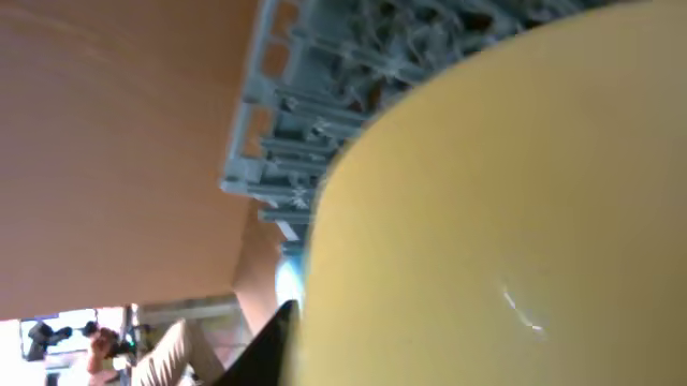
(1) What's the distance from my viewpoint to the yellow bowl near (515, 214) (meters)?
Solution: 0.066
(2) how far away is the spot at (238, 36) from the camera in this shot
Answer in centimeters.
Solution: 47.4
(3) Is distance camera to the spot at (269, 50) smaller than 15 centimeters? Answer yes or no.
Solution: no
